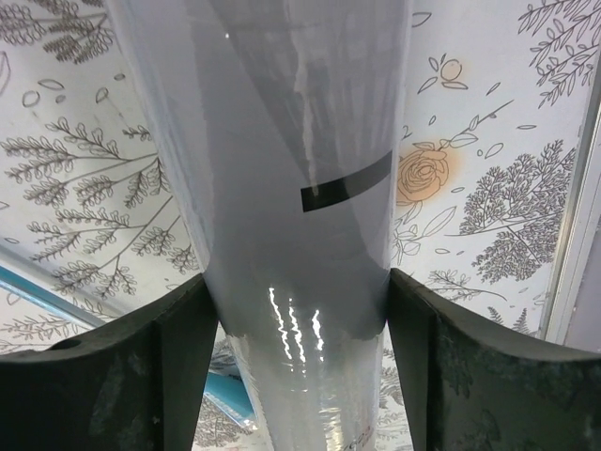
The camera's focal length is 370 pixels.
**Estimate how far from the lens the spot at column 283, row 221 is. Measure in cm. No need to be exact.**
Approximately 9cm.

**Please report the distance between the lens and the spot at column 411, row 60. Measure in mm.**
Approximately 128mm.

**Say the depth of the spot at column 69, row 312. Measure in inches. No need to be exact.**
Approximately 7in.

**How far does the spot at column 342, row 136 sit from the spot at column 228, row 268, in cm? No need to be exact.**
Approximately 5cm.

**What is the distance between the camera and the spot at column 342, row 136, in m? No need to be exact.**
Approximately 0.09m.

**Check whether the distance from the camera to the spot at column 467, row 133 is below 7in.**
Yep.

